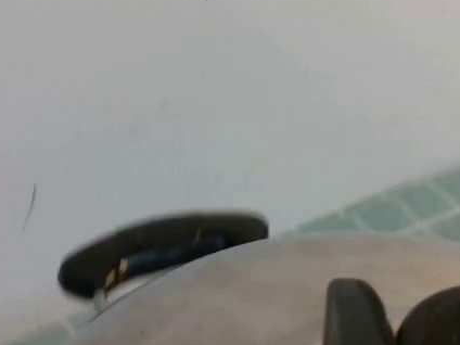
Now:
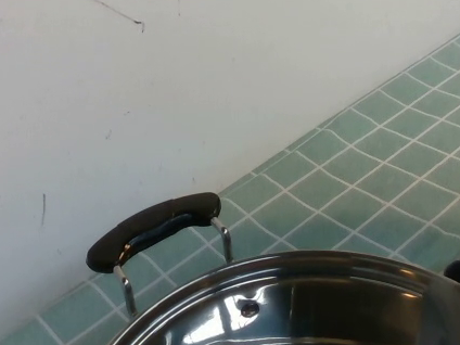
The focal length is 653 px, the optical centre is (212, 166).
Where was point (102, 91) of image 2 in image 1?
[136, 74]
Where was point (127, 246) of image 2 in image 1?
[123, 263]
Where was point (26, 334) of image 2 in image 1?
out of view
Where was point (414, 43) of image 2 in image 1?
out of view
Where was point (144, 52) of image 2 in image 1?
[199, 39]
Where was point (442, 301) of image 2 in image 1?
on the gripper
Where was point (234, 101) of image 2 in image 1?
[295, 134]
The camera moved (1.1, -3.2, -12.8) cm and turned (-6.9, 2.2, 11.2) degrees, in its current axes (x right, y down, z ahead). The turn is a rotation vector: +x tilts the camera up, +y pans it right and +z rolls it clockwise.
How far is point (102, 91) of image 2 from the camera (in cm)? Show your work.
In image 1: (136, 74)
Lens distortion: small
Corrected for the turn = (136, 74) rotated by (6.9, -2.2, -11.2) degrees = (84, 11)
Shift in y = 11 − 91 = -80 px
Pixels from centre = 11 − 166 = -155 px
Depth = (focal length × move down − pixels from centre × move ahead) ÷ shift = (653 × (-3.2) − (-155) × (-12.8)) ÷ (-80) = (-2089.6 − 1984) ÷ (-80) = -4073.6 ÷ (-80) = 50.9 cm
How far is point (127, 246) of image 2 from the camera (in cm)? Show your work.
In image 1: (123, 263)
Lens distortion: small
Corrected for the turn = (123, 263) rotated by (6.9, -2.2, -11.2) degrees = (112, 202)
Shift in y = 202 − 246 = -44 px
Pixels from centre = 202 − 166 = 36 px
Depth = (focal length × move down − pixels from centre × move ahead) ÷ shift = (653 × (-3.2) − 36 × (-12.8)) ÷ (-44) = (-2089.6 − (-460.8)) ÷ (-44) = -1628.8 ÷ (-44) = 37.0 cm
